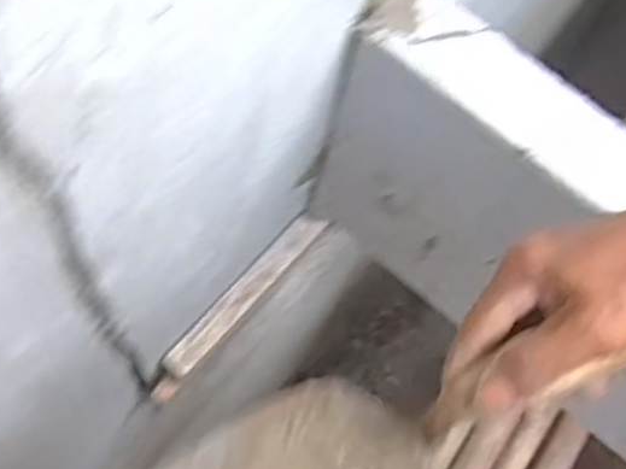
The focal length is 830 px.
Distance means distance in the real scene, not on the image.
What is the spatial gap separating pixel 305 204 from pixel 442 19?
36.6 centimetres

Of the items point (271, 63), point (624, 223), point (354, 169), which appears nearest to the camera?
point (624, 223)

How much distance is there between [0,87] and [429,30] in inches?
18.19

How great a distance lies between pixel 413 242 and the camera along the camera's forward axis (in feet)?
3.238

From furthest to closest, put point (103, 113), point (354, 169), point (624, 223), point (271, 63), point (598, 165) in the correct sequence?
point (354, 169) → point (598, 165) → point (271, 63) → point (103, 113) → point (624, 223)

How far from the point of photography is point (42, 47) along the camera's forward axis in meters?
0.387

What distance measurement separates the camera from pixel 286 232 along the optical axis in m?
1.087

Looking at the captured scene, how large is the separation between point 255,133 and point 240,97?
0.337 ft

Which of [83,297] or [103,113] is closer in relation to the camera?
[103,113]

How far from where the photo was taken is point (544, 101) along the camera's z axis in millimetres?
735

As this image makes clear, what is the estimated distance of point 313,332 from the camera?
164.3 cm

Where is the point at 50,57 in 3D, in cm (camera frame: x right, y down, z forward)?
(-12.7, -8.5, 39.7)

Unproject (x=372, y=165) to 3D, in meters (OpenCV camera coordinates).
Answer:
(0.063, -0.075, 0.934)

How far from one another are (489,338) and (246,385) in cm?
125.9

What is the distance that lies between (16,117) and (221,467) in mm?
200

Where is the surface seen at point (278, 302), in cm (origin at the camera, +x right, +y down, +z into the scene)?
(-7.0, 13.0, 158.2)

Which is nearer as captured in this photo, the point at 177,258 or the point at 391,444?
the point at 391,444

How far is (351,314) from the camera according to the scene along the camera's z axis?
284.5cm

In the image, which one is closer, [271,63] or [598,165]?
[271,63]

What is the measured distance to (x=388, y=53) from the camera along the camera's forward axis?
29.31 inches

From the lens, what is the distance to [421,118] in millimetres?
790

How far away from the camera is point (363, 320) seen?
2.854 m

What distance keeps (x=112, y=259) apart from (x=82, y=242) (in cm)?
7.0
